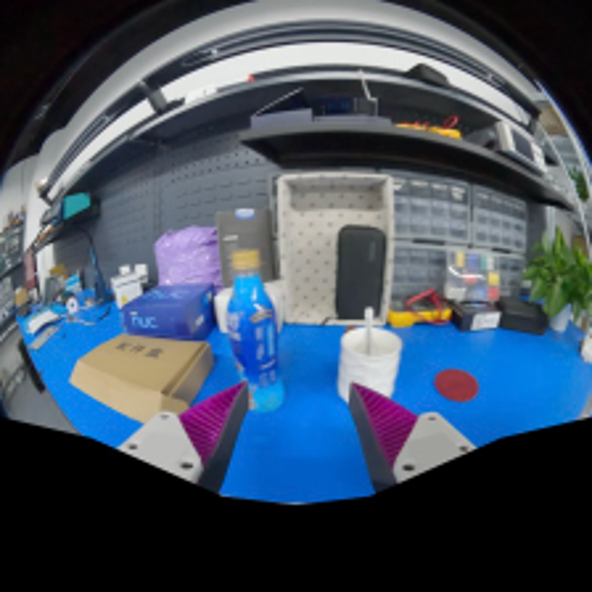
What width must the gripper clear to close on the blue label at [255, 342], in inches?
Approximately 2.1 in

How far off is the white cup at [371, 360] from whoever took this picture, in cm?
Approximately 25.9 cm

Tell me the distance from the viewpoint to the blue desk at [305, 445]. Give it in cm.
Approximately 23.6 cm

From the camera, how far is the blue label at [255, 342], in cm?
Approximately 25.5 cm

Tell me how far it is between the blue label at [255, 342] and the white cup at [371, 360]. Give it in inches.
Approximately 5.5 in

